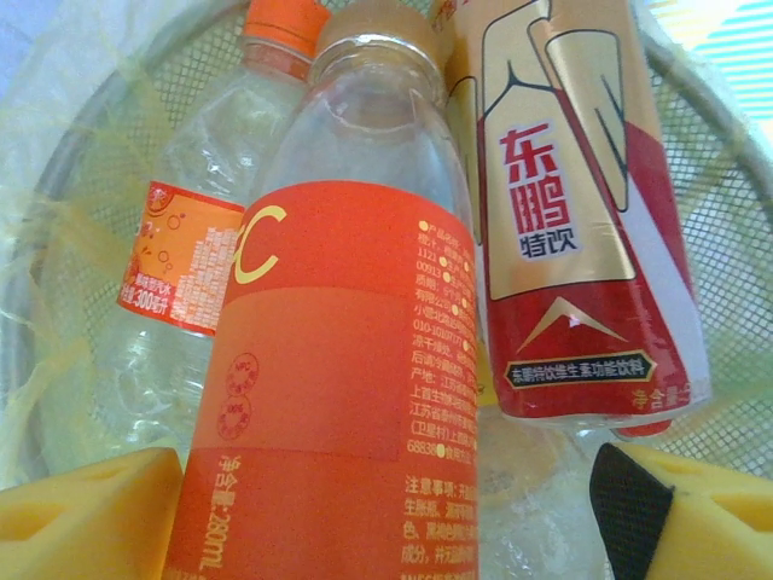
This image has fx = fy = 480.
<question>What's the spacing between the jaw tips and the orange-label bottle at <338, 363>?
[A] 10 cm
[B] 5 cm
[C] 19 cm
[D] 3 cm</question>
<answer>[D]</answer>
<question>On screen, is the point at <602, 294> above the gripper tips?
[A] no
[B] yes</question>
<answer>[B]</answer>
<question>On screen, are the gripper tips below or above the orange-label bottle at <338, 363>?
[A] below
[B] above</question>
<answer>[A]</answer>
